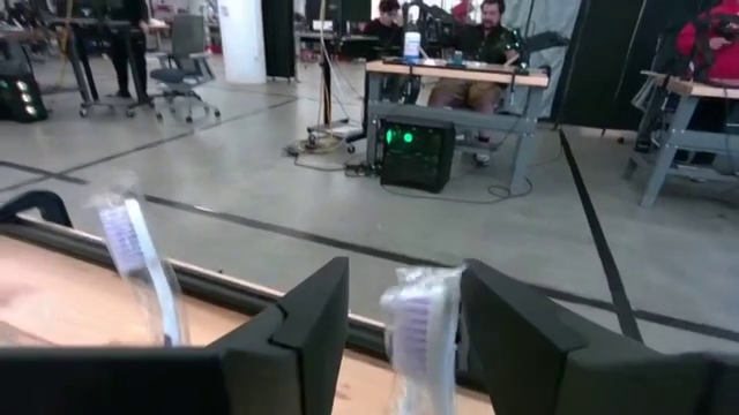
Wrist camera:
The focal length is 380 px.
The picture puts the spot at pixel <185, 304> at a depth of 0.4m.
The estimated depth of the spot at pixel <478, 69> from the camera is 2.7m.
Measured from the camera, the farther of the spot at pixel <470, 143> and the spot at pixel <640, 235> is the spot at pixel <470, 143>.
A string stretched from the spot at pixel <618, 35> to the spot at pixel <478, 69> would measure 2.5m.
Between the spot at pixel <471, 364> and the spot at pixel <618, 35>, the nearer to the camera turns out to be the spot at pixel <471, 364>.
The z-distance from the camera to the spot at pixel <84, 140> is 3.5m.
